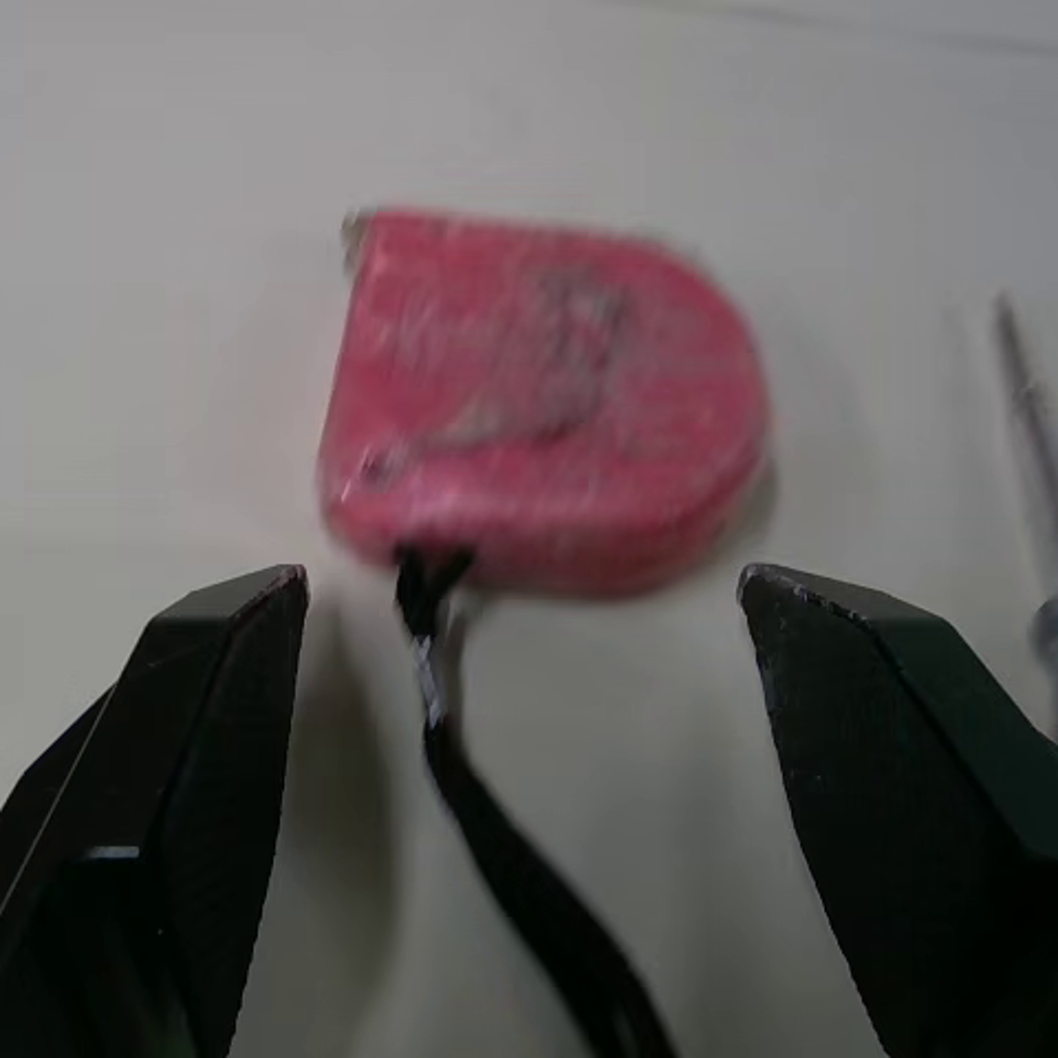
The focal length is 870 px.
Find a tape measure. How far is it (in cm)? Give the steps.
Pixel: (549, 397)
Edges: (332, 380), (765, 439)
Size in pixels = √((765 − 332)² + (439 − 380)²) = 437 px
Actual size ≈ 5.9 cm
Depth = focal length × actual size / size in pixels = 870 × 5.9 / 437 = 11.7 cm
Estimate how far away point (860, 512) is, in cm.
12.6
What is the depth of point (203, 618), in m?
0.082
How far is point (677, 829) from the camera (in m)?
0.092
